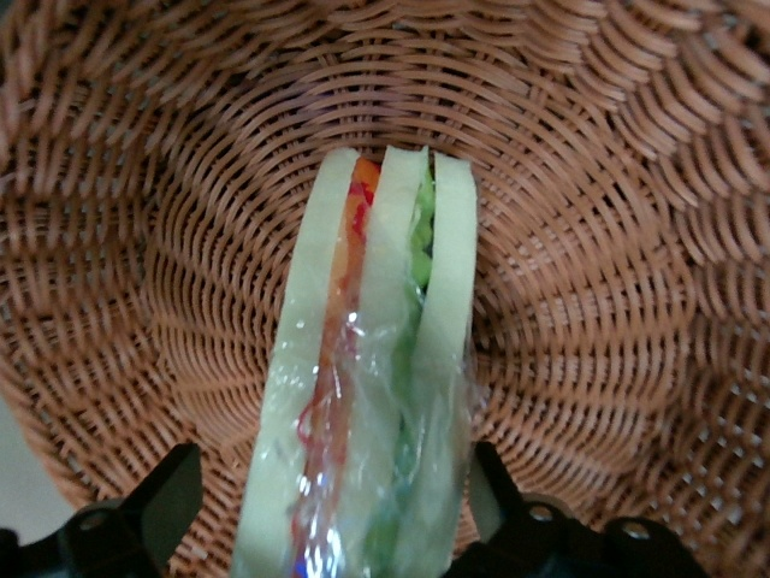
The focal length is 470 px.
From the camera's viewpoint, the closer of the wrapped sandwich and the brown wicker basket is the wrapped sandwich.
